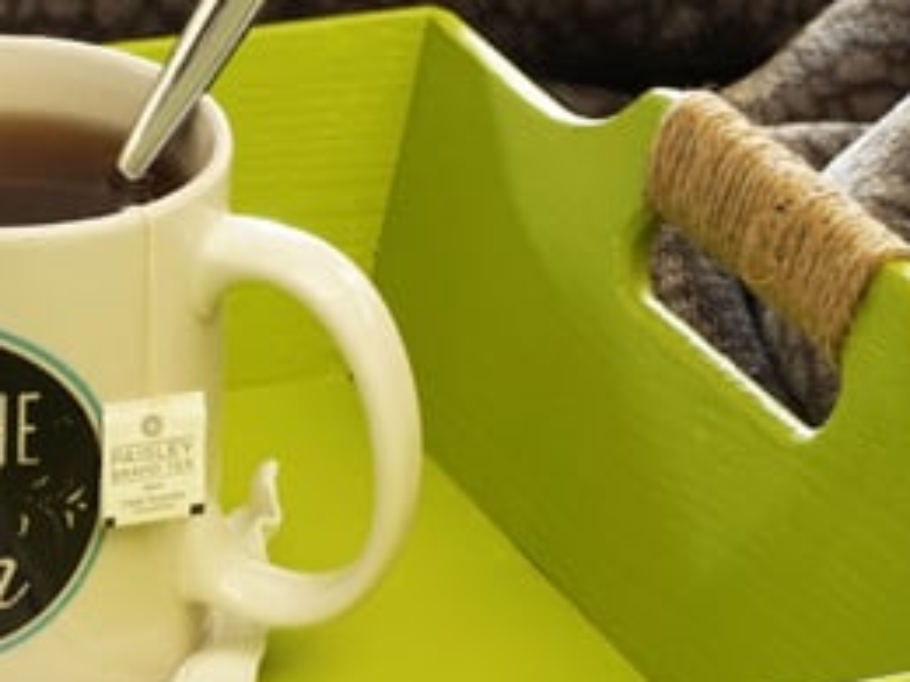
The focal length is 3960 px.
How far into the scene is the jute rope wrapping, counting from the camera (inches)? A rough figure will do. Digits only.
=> 30
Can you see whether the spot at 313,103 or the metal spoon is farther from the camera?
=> spot at 313,103
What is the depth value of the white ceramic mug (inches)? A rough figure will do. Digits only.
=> 28
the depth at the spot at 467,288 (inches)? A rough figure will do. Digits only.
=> 33
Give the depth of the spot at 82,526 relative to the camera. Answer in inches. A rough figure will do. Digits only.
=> 28
